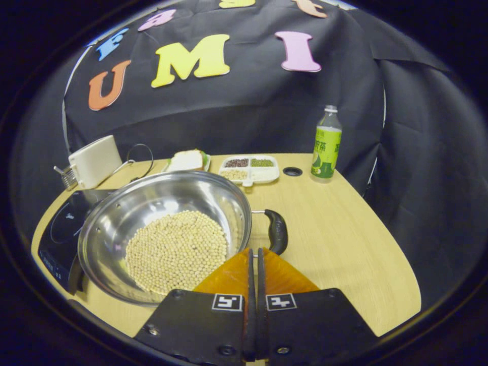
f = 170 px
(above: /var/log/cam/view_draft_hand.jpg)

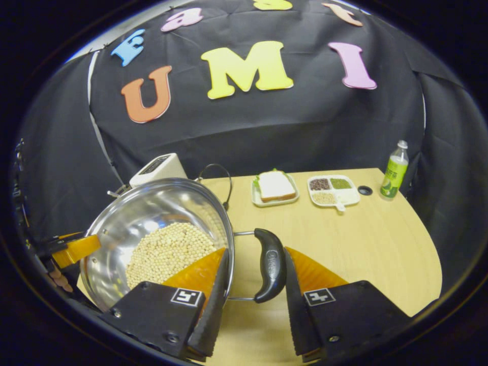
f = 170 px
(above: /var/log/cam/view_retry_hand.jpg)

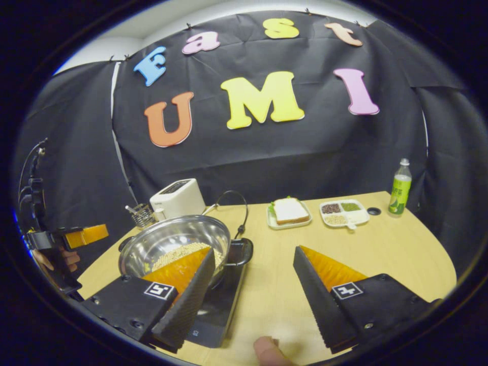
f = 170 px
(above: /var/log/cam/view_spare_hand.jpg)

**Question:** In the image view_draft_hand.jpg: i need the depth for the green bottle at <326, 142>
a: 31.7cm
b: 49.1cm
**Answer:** a

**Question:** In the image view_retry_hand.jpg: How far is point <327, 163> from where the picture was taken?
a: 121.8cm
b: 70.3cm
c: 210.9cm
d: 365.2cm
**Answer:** b

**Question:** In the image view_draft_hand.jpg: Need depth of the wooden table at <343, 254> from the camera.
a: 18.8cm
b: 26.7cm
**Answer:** a

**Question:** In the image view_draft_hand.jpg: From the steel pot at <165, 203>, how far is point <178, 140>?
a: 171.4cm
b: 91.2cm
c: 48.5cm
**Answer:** c

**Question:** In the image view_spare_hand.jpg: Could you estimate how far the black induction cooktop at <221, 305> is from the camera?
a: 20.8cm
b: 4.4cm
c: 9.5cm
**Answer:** a

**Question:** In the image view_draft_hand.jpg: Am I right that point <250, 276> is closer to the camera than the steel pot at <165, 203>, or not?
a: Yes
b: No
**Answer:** a

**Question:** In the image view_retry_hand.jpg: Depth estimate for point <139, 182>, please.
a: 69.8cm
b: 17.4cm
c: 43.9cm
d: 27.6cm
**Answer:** c

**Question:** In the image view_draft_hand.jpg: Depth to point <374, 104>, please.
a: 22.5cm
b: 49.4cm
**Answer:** b

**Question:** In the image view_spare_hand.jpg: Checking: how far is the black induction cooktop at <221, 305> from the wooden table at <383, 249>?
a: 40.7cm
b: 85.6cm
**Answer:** a

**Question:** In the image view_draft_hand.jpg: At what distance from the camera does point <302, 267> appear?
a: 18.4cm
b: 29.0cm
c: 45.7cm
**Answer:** a

